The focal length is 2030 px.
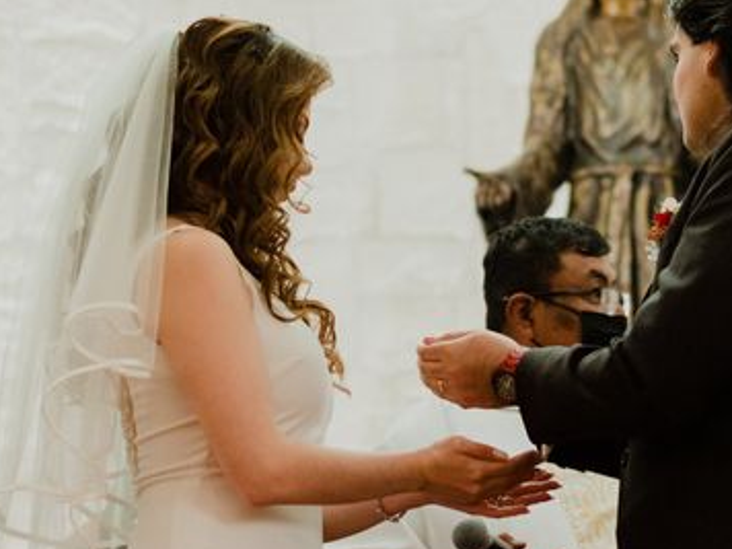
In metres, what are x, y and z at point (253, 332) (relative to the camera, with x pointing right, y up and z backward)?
(-0.17, -0.09, -3.13)

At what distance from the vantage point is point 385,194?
869cm

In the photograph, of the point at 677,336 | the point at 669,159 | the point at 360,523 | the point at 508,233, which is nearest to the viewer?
the point at 677,336

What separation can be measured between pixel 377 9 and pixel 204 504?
19.4 ft

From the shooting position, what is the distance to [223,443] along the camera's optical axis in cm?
307

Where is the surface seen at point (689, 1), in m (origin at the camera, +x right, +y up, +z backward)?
(0.49, 0.41, -3.06)

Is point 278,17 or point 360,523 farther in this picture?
point 278,17

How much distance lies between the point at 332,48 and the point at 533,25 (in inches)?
34.5

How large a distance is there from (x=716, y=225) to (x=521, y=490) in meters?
0.70

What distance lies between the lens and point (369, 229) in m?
8.67

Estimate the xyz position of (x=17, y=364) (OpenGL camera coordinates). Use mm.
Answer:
(-564, -146, -3325)

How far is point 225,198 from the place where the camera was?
10.7 feet

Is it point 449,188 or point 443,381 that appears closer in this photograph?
point 443,381

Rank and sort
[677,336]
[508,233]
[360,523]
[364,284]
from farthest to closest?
[364,284] → [508,233] → [360,523] → [677,336]

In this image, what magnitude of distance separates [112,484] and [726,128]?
1.15 m

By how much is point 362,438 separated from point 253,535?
5.36 metres

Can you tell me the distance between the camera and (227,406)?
10.1ft

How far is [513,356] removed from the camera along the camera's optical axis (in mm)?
3086

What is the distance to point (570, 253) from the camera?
14.7 feet

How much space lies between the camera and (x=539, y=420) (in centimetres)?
296

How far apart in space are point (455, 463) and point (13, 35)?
5.94 meters

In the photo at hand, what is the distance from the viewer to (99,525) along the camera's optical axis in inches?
130
